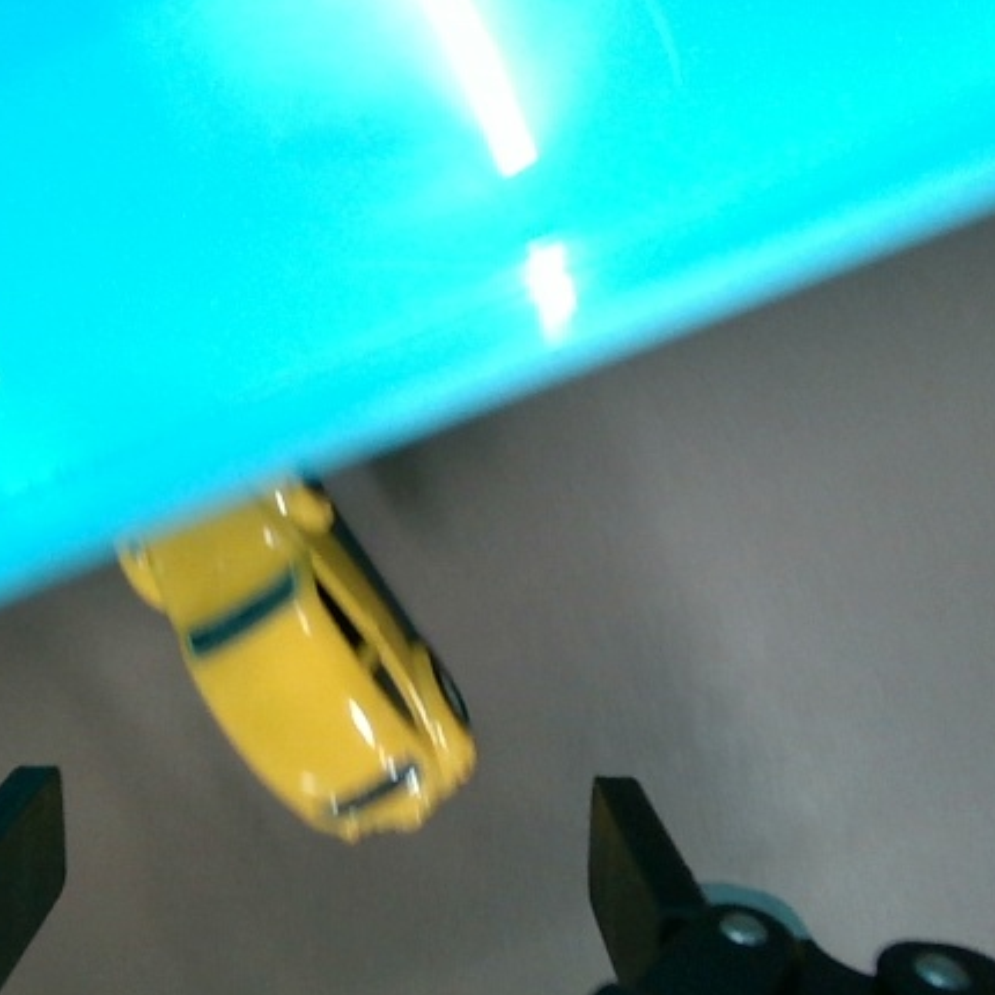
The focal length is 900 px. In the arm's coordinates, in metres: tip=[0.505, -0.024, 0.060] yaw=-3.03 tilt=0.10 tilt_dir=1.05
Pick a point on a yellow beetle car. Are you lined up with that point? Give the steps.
Yellow beetle car: pixel (308, 660)
Spot straight below the gripper: (347, 742)
Gap right in the image ≈ -0.008 m
Gap up in the image ≈ 0.020 m
Image right, in the arm's axes = (cos(yaw), sin(yaw)) = (cos(-3.03), sin(-3.03)) = (-0.994, -0.111)
Image up, in the arm's axes = (-sin(yaw), cos(yaw)) = (0.111, -0.994)
Move = gap right × image right + gap up × image up = -0.008 × (-0.994, -0.111) + 0.020 × (0.111, -0.994) = (0.010, -0.019) m
Goal = tip + move = (0.505, -0.024) + (0.010, -0.019) = (0.515, -0.043) m
Length of the move = √(0.010² + (-0.019)²) = 0.021 m
Lined up (within 0.02 m)? 0.021 ≥ 0.02, so no
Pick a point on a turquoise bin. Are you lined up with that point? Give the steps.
Turquoise bin: pixel (49, 234)
Spot straight below the gripper: (347, 742)
Gap right in the image ≈ -0.071 m
Gap up in the image ≈ 0.114 m
Image right, in the arm's axes = (cos(yaw), sin(yaw)) = (cos(-3.03), sin(-3.03)) = (-0.994, -0.111)
Image up, in the arm's axes = (-sin(yaw), cos(yaw)) = (0.111, -0.994)
Move = gap right × image right + gap up × image up = -0.071 × (-0.994, -0.111) + 0.114 × (0.111, -0.994) = (0.083, -0.105) m
Goal = tip + move = (0.505, -0.024) + (0.083, -0.105) = (0.588, -0.129) m
Length of the move = √(0.083² + (-0.105)²) = 0.134 m
Lined up (within 0.02 m)? 0.134 ≥ 0.02, so no
